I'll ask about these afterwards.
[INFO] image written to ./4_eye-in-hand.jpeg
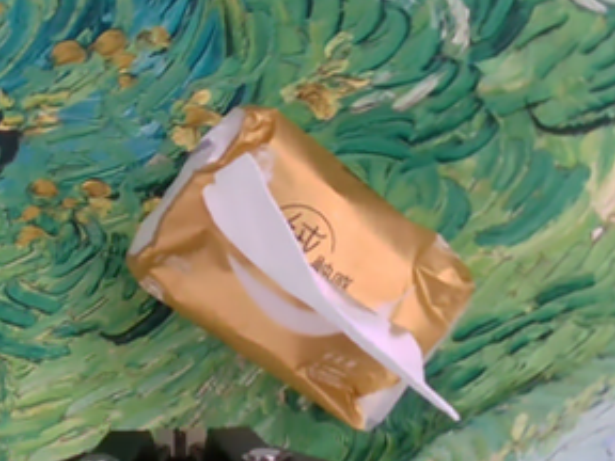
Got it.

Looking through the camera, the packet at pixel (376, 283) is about 0.414m away.
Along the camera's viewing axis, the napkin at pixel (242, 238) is 0.382m out.
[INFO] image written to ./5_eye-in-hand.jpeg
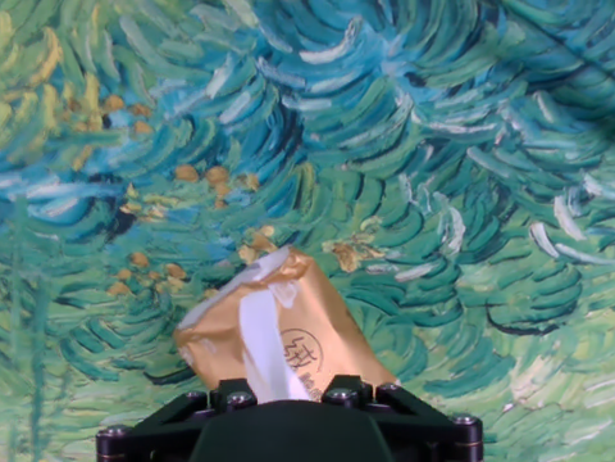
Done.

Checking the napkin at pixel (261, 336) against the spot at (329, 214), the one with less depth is the napkin at pixel (261, 336).
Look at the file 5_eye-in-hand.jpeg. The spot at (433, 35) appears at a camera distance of 0.404m.
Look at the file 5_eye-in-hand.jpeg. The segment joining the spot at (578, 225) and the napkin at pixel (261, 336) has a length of 0.240m.
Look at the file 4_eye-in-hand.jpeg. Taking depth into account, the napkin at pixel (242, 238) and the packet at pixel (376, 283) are 0.066m apart.
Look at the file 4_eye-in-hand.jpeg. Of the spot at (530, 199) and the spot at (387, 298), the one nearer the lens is the spot at (387, 298).
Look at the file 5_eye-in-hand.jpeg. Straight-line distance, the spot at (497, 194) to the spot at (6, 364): 0.345m.
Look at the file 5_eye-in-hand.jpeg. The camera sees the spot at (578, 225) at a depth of 0.406m.
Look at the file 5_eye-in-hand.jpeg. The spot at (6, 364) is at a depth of 0.371m.
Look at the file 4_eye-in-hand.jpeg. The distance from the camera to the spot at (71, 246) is 0.449m.
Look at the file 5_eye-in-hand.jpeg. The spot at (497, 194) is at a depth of 0.402m.
